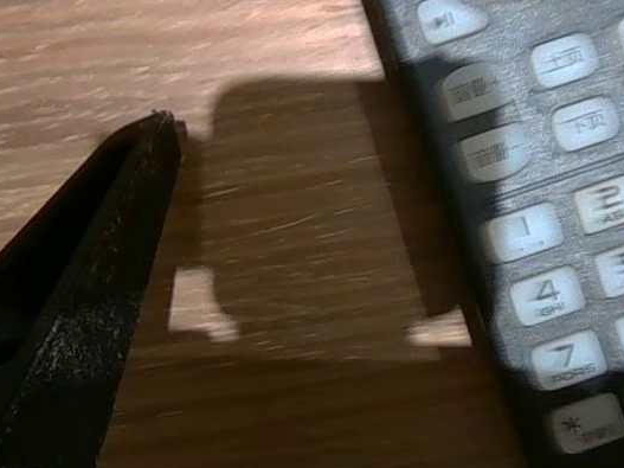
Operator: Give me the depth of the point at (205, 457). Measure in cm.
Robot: 14.8 centimetres
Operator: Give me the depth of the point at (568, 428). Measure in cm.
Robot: 12.3 centimetres
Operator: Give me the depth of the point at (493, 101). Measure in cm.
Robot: 11.9 centimetres
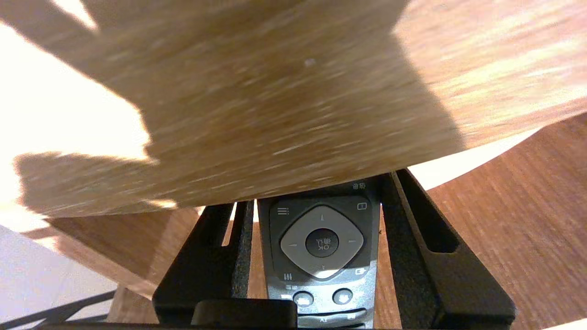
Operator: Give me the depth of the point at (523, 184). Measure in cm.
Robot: 18.2 centimetres
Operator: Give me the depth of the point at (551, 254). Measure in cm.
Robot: 15.9 centimetres
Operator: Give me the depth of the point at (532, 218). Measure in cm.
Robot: 17.1 centimetres
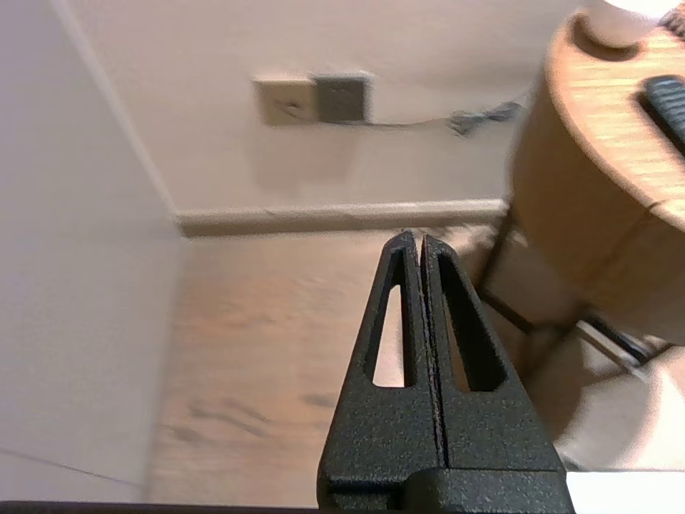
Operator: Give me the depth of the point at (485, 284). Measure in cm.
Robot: 105.0 centimetres
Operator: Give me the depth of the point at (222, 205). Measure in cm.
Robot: 114.6 centimetres
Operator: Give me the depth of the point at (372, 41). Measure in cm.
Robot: 76.3 centimetres
